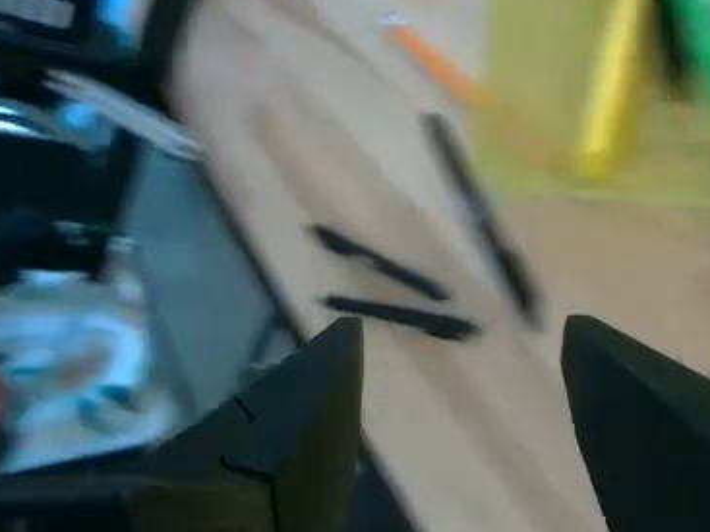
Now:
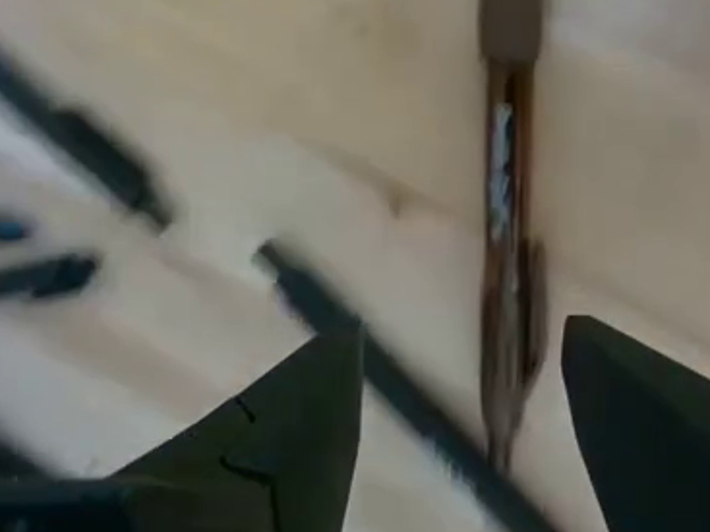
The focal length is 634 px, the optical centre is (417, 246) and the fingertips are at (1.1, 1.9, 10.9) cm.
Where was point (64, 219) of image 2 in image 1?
[472, 300]
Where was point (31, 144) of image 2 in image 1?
[477, 256]
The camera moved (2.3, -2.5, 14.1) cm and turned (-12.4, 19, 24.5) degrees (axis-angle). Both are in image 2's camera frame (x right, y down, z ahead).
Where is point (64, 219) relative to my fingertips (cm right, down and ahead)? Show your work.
Same point in image 1: (472, 300)
Lens distortion: small
With the camera's turn undone = (472, 300) rotated by (12.4, -19, -24.5) degrees = (252, 182)
Parallax in x = 252 - 64 = 188 px
Pixels from centre = 252 - 417 = -165 px
Depth = (focal length * move right - pixels from centre * move ahead) / parallax = (634 * 2.3 - (-165) * 14.1) / 188 = (1458.2 - (-2326.5)) / 188 = 3784.7 / 188 = 20.1 cm
Right of the camera: about -11.3 cm
Down from the camera: about -0.9 cm
From the fingertips = (right, down, depth) - fingertips = (-11.3, -0.9, 20.1) - (1.1, 1.9, 10.9) = (-12.4, -2.8, 9.2) cm
Between the fingers? no
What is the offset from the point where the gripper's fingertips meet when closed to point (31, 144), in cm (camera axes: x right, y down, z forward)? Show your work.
Same point in image 1: (477, 256)
Lens distortion: small
With the camera's turn undone = (477, 256) rotated by (12.4, -19, -24.5) degrees = (237, 138)
Parallax in x = 237 - 31 = 206 px
Pixels from centre = 237 - 417 = -180 px
Depth = (focal length * move right - pixels from centre * move ahead) / parallax = (634 * 2.3 - (-180) * 14.1) / 206 = (1458.2 - (-2538)) / 206 = 3996.2 / 206 = 19.4 cm
Right of the camera: about -12.0 cm
Down from the camera: about -3.2 cm
From the fingertips = (right, down, depth) - fingertips = (-12.0, -3.2, 19.4) - (1.1, 1.9, 10.9) = (-13.1, -5.1, 8.5) cm
Between the fingers? no
